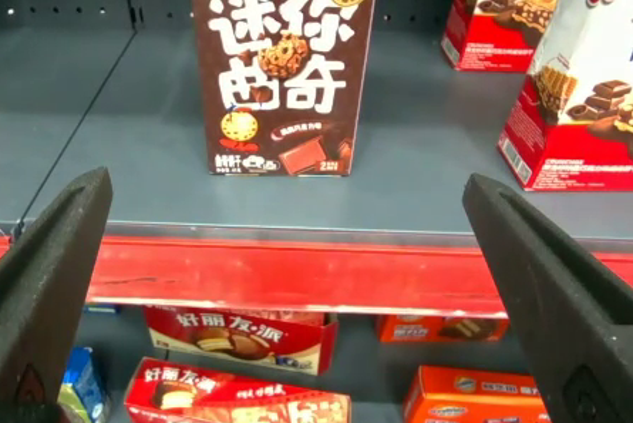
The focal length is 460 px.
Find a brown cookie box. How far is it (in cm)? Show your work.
Location: (282, 57)
Edge pixels: (199, 59), (364, 59)
Size in pixels = 364 - 199 = 165 px
True size ~ 7.8 cm
Depth = focal length * true size / size in pixels = 460 * 7.8 / 165 = 21.7 cm
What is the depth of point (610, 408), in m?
0.068
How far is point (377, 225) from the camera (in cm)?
23.6
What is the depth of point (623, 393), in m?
0.066
